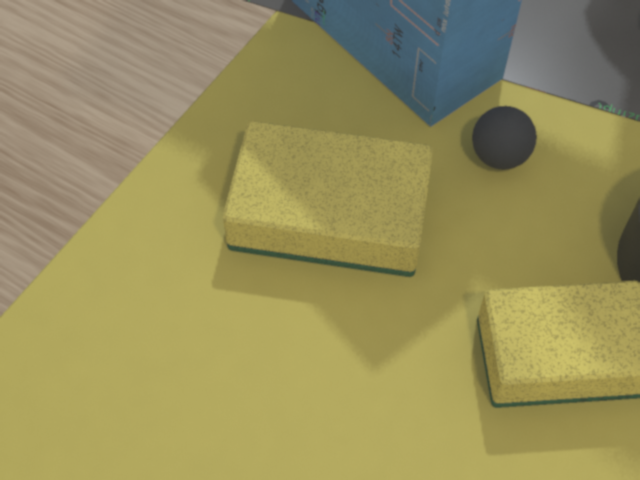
Prompt: What's the z-distance of the spot at pixel (x=516, y=56) from the camera (centimetres)?
Response: 67.0 cm

Prompt: Give the depth of the ball at (x=504, y=137) relative to the camera. Report lengths in centimetres.
Response: 59.0 cm

Prompt: does the spot at pixel (x=20, y=473) exceed 28 cm in distance from the camera
Response: yes

Prompt: From the camera, how far is the sponge at (x=561, y=343) (centimetres)?
Response: 51.8 cm

Prompt: What is the distance between the camera and the spot at pixel (x=629, y=322) (centimetres)?
Response: 52.5 cm

Prompt: Where along the depth axis is the spot at pixel (x=458, y=20), counting from the camera (centimetres)?
Response: 56.3 cm

Prompt: Is the spot at pixel (x=326, y=199) out past 32 cm from the camera?
Response: yes

Prompt: For this image, determine the depth of the spot at pixel (x=115, y=283). Report lengths in centimetres.
Response: 57.7 cm

